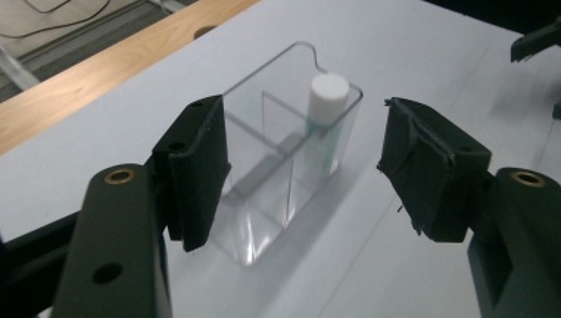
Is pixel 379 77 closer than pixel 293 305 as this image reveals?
No

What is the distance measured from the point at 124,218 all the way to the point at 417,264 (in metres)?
0.230

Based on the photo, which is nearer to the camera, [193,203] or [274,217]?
[193,203]

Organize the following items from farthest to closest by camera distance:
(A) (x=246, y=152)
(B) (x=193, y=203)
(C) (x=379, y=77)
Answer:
1. (C) (x=379, y=77)
2. (A) (x=246, y=152)
3. (B) (x=193, y=203)

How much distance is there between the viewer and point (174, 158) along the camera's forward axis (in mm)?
79

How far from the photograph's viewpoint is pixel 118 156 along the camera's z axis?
29.2 centimetres

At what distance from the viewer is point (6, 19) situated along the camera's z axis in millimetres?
1521

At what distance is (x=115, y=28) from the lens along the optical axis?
59.33 inches

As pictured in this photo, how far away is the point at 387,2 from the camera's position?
468 millimetres

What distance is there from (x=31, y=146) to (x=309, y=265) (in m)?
0.276

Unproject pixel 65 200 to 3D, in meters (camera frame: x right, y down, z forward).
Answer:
(-0.177, 0.035, 0.265)

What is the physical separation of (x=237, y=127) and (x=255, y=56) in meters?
0.213

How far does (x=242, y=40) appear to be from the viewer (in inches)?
15.69

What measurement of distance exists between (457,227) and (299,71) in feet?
0.598

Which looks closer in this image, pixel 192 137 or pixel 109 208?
pixel 109 208

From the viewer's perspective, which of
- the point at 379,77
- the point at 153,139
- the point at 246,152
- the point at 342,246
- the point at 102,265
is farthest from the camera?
the point at 379,77

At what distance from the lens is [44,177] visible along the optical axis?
279 millimetres

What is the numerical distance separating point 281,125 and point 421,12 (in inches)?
13.86

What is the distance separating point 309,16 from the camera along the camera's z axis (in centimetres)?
43.6

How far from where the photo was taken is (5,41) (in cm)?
141.6

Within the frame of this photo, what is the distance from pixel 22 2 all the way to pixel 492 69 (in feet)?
6.959

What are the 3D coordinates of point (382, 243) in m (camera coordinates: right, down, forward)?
(0.078, 0.065, 0.247)

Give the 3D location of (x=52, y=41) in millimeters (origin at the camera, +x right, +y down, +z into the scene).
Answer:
(-1030, -529, 1432)
